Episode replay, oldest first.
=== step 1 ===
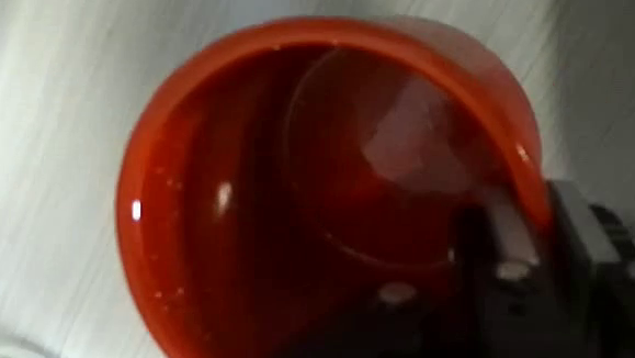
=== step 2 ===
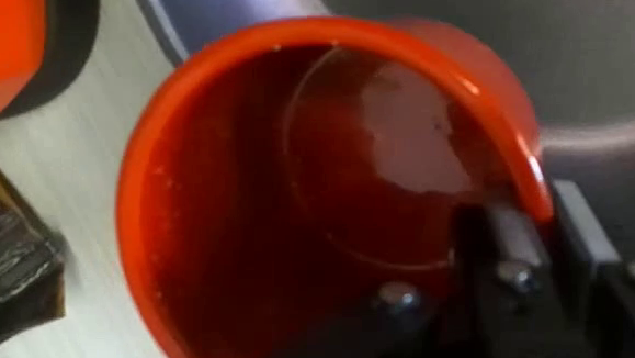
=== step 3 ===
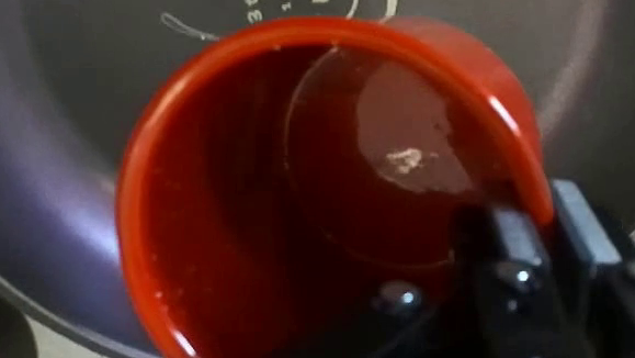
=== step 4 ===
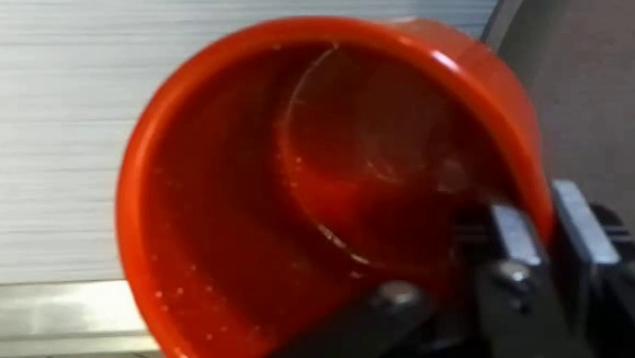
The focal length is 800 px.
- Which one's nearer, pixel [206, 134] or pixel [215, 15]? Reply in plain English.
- Of pixel [206, 134] and pixel [215, 15], the one in front from the camera's view is pixel [206, 134].
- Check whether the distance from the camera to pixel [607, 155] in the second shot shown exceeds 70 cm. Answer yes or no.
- No.
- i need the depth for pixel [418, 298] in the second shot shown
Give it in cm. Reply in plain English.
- The distance between the lens and pixel [418, 298] in the second shot shown is 12.1 cm.
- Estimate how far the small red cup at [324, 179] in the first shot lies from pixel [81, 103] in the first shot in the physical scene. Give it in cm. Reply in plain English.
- Measured point to point, pixel [81, 103] in the first shot and the small red cup at [324, 179] in the first shot are 12.7 cm apart.
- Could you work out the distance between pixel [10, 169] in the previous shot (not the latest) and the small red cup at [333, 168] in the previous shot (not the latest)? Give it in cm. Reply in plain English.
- Taking depth into account, pixel [10, 169] in the previous shot (not the latest) and the small red cup at [333, 168] in the previous shot (not the latest) are 15.9 cm apart.
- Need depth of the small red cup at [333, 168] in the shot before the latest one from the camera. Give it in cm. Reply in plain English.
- The small red cup at [333, 168] in the shot before the latest one lies at roughly 22.3 cm from the camera.
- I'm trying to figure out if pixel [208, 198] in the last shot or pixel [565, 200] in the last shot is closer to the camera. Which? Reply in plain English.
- In the depth comparison of pixel [208, 198] in the last shot and pixel [565, 200] in the last shot, the closer one is pixel [565, 200] in the last shot.
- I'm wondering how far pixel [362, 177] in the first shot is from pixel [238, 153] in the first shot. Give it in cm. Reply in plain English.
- The Euclidean distance from pixel [238, 153] in the first shot to pixel [362, 177] in the first shot measures 3.9 cm.
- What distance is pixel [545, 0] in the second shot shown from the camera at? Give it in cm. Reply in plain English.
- The camera depth at pixel [545, 0] in the second shot shown is 29.0 cm.
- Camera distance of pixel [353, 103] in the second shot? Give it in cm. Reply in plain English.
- The camera depth at pixel [353, 103] in the second shot is 22.4 cm.
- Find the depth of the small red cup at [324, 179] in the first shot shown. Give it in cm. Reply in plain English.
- The small red cup at [324, 179] in the first shot shown is at a depth of 23.5 cm.
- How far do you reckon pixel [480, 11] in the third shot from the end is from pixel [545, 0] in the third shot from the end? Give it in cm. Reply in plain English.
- Measured in 3D, the distance from pixel [480, 11] in the third shot from the end to pixel [545, 0] in the third shot from the end is 2.4 cm.
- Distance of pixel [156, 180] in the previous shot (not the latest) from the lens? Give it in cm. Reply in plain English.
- From where the picture was taken, pixel [156, 180] in the previous shot (not the latest) is about 17.0 cm away.
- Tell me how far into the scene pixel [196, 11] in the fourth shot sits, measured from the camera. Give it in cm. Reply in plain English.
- Along the camera's viewing axis, pixel [196, 11] in the fourth shot is 27.6 cm out.
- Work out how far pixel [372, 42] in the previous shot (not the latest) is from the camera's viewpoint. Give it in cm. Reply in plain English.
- The camera depth at pixel [372, 42] in the previous shot (not the latest) is 14.6 cm.
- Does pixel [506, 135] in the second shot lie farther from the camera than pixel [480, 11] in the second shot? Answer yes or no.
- No.
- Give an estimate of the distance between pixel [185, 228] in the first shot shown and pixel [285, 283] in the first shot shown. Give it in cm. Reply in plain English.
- The segment joining pixel [185, 228] in the first shot shown and pixel [285, 283] in the first shot shown has a length of 3.6 cm.
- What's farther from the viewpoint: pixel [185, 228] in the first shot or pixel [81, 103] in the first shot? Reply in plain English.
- Measured from the camera, the farther of pixel [185, 228] in the first shot and pixel [81, 103] in the first shot is pixel [81, 103] in the first shot.
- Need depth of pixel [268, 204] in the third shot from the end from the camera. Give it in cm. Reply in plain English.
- The camera depth at pixel [268, 204] in the third shot from the end is 22.4 cm.
